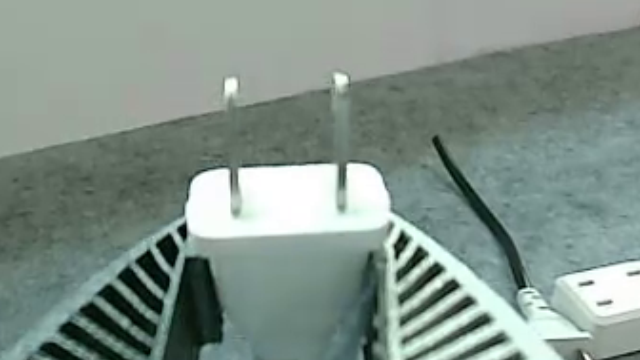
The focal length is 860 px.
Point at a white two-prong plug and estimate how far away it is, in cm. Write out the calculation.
Position in the image: (288, 237)
Endpoints: (184, 214), (363, 275)
Size in the image = sqrt((363 - 184)^2 + (275 - 214)^2) = 189 px
True size: about 2.5 cm
Depth = focal length * true size / size in the image = 860 * 2.5 / 189 = 11.4 cm
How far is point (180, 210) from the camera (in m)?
0.416
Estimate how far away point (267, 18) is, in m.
0.512
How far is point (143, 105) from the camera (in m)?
0.494
